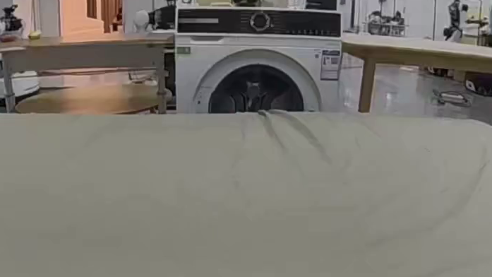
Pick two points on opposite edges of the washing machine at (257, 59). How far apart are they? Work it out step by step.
Physical size ~ 57.7 cm
Endpoints: (175, 59), (340, 59)
Apparent size = 340 - 175 = 165 px
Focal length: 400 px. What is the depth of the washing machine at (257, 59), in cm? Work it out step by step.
Depth = focal length * physical size / apparent size = 400 * 57.7 / 165 = 139.9 cm
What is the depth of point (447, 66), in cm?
131.5
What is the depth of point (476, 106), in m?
3.974
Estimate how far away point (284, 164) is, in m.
0.658
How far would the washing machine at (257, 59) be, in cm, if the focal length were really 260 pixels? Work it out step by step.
Depth = focal length * physical size / apparent size = 260 * 57.7 / 165 = 90.9 cm
